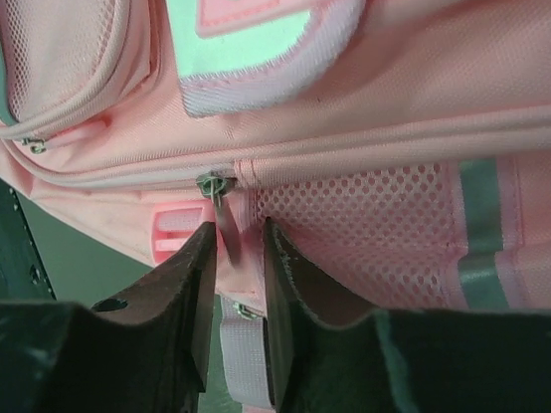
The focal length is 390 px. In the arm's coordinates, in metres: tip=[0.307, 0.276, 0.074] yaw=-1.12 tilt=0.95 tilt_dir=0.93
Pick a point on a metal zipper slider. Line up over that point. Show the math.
Metal zipper slider: at (214, 186)
Going straight down, the gripper lands at: (243, 229)
Error right in the image ≈ -0.002 m
Error up in the image ≈ 0.018 m
Image right, in the arm's axes = (cos(yaw), sin(yaw)) = (cos(-1.12), sin(-1.12)) = (0.436, -0.900)
Image up, in the arm's axes = (-sin(yaw), cos(yaw)) = (0.900, 0.436)
Move = error right × image right + error up × image up = -0.002 × (0.436, -0.900) + 0.018 × (0.900, 0.436) = (0.015, 0.010) m
Goal = tip + move = (0.307, 0.276) + (0.015, 0.010) = (0.322, 0.286) m
Length of the move = √(0.015² + 0.010²) = 0.018 m
Lined up already (within 0.02 m)? 0.018 < 0.02, so yes
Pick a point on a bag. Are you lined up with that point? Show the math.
Bag: at (375, 106)
Going straight down, the gripper lands at: (243, 229)
Error right in the image ≈ 0.054 m
Error up in the image ≈ 0.042 m
Image right, in the arm's axes = (cos(yaw), sin(yaw)) = (cos(-1.12), sin(-1.12)) = (0.436, -0.900)
Image up, in the arm's axes = (-sin(yaw), cos(yaw)) = (0.900, 0.436)
Move = error right × image right + error up × image up = 0.054 × (0.436, -0.900) + 0.042 × (0.900, 0.436) = (0.061, -0.030) m
Goal = tip + move = (0.307, 0.276) + (0.061, -0.030) = (0.368, 0.246) m
Length of the move = √(0.061² + (-0.030)²) = 0.068 m
Lined up (within 0.02 m)? 0.068 ≥ 0.02, so no
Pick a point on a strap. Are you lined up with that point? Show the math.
Strap: at (245, 343)
Going straight down, the gripper lands at: (243, 229)
Error right in the image ≈ -0.029 m
Error up in the image ≈ -0.075 m
Image right, in the arm's axes = (cos(yaw), sin(yaw)) = (cos(-1.12), sin(-1.12)) = (0.436, -0.900)
Image up, in the arm's axes = (-sin(yaw), cos(yaw)) = (0.900, 0.436)
Move = error right × image right + error up × image up = -0.029 × (0.436, -0.900) + (-0.075) × (0.900, 0.436) = (-0.080, -0.007) m
Goal = tip + move = (0.307, 0.276) + (-0.080, -0.007) = (0.227, 0.269) m
Length of the move = √((-0.080)² + (-0.007)²) = 0.080 m
Lined up (within 0.02 m)? 0.080 ≥ 0.02, so no
